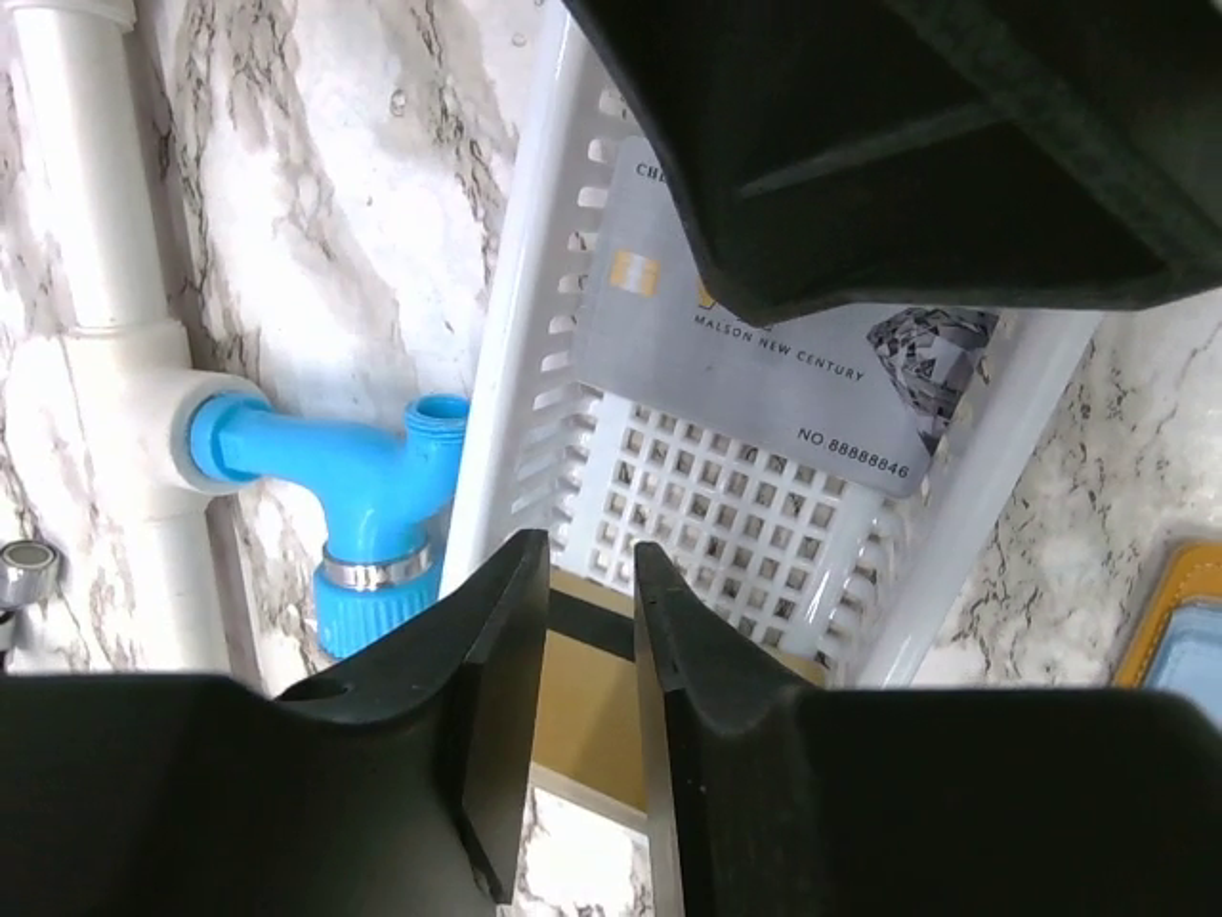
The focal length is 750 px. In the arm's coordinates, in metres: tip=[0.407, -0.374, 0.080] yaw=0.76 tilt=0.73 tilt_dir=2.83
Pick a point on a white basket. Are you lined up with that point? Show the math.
White basket: at (837, 574)
Going straight down, the gripper lands at: (678, 487)
Offset right in the picture ≈ 0.042 m
Offset up in the picture ≈ -0.019 m
Picture right, in the arm's axes = (cos(yaw), sin(yaw)) = (cos(0.76), sin(0.76)) = (0.725, 0.689)
Picture up, in the arm's axes = (-sin(yaw), cos(yaw)) = (-0.689, 0.725)
Move = offset right * picture right + offset up * picture up = 0.042 * (0.725, 0.689) + (-0.019) * (-0.689, 0.725) = (0.044, 0.015) m
New position = tip + move = (0.407, -0.374) + (0.044, 0.015) = (0.451, -0.359) m
Length of the move = sqrt(0.044^2 + 0.015^2) = 0.046 m
Lined up (within 0.02 m)? 0.046 >= 0.02, so no
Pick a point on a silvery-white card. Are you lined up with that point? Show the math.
Silvery-white card: at (850, 390)
Going straight down, the gripper lands at: (678, 487)
Offset right in the picture ≈ 0.044 m
Offset up in the picture ≈ 0.031 m
Picture right, in the arm's axes = (cos(yaw), sin(yaw)) = (cos(0.76), sin(0.76)) = (0.725, 0.689)
Picture up, in the arm's axes = (-sin(yaw), cos(yaw)) = (-0.689, 0.725)
Move = offset right * picture right + offset up * picture up = 0.044 * (0.725, 0.689) + 0.031 * (-0.689, 0.725) = (0.011, 0.053) m
New position = tip + move = (0.407, -0.374) + (0.011, 0.053) = (0.418, -0.321) m
Length of the move = sqrt(0.011^2 + 0.053^2) = 0.054 m
Lined up (within 0.02 m)? 0.054 >= 0.02, so no
